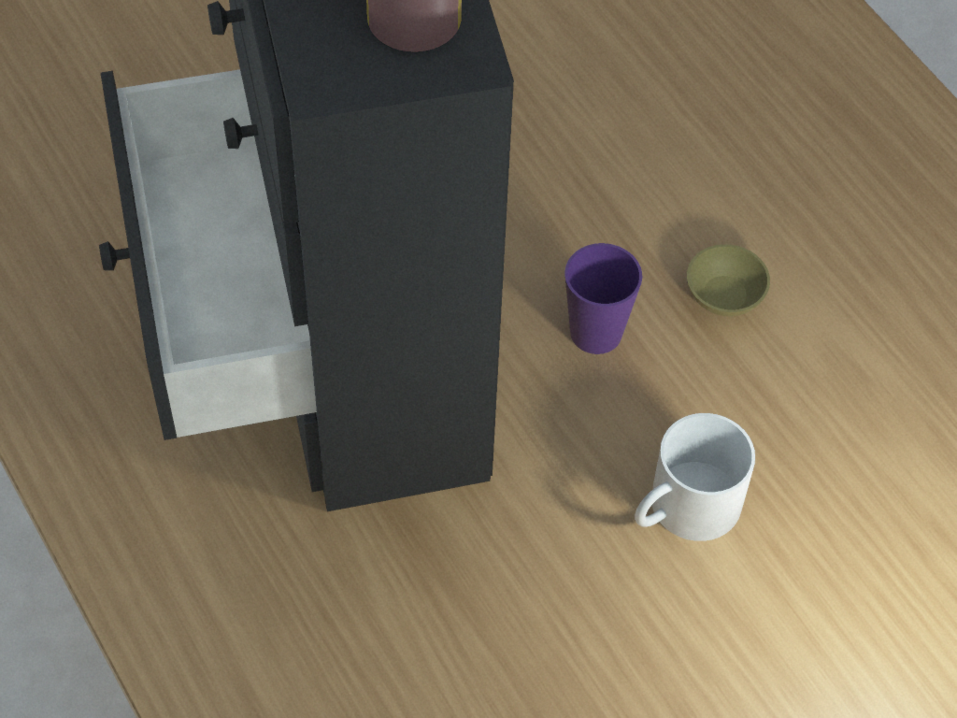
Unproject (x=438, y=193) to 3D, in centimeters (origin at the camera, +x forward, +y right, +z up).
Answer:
(153.0, -3.1, 13.1)

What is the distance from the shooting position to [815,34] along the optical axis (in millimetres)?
2276

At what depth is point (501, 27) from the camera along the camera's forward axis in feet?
7.452

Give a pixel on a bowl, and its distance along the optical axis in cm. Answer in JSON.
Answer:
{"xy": [728, 280], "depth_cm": 207.5}

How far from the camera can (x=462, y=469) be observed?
75.06 inches

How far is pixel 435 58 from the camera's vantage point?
4.777 ft

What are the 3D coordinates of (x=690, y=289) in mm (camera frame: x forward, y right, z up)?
(2035, 222, 73)

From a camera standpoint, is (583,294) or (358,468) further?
(583,294)

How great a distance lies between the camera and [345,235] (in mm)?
1548

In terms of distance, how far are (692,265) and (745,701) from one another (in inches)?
18.98

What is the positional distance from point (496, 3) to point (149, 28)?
406 millimetres

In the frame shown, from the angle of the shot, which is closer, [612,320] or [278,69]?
[278,69]

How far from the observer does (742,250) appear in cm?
206.3

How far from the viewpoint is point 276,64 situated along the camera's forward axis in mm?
1467

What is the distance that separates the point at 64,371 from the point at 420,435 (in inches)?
16.14

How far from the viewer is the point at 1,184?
2130 millimetres

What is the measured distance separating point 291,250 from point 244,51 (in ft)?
0.704

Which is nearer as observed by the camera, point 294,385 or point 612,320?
point 294,385
